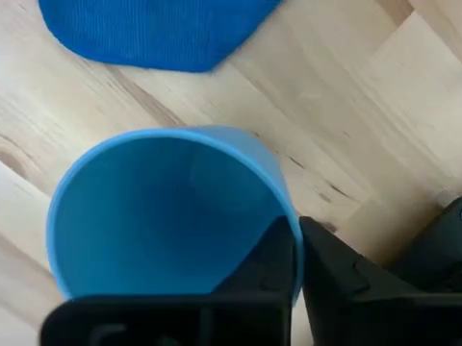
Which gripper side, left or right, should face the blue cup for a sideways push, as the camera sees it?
left

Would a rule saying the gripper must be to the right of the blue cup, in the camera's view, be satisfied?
yes

